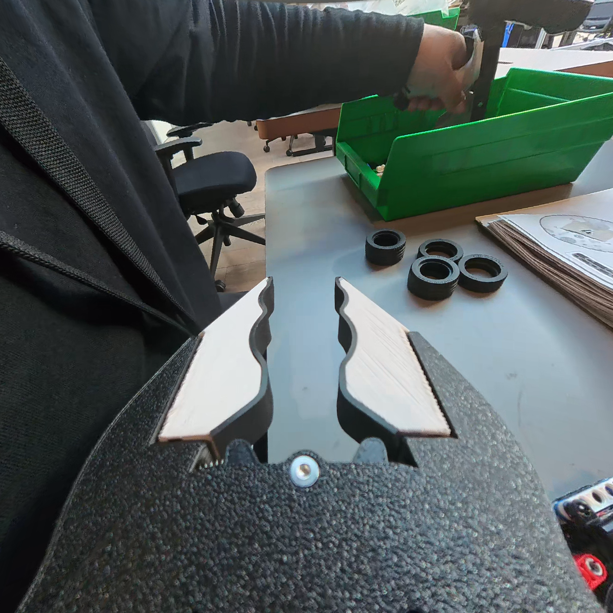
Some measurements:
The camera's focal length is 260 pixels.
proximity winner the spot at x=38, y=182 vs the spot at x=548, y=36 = spot at x=38, y=182
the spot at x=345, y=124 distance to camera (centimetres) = 41.8
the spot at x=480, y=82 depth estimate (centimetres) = 32.8
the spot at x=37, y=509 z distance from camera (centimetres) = 12.2
